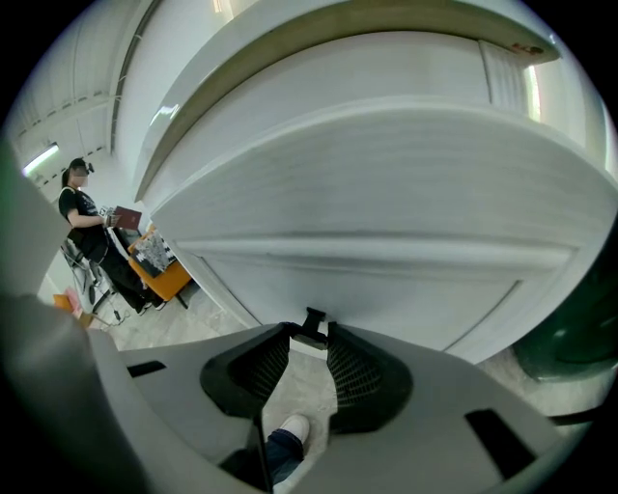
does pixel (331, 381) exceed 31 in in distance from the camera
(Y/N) N.
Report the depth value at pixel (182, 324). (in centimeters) Depth: 74.8 cm.
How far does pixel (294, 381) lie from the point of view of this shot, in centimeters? Close to 44.5 cm.
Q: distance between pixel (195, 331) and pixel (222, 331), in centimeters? Around 23.2 cm, point to point.
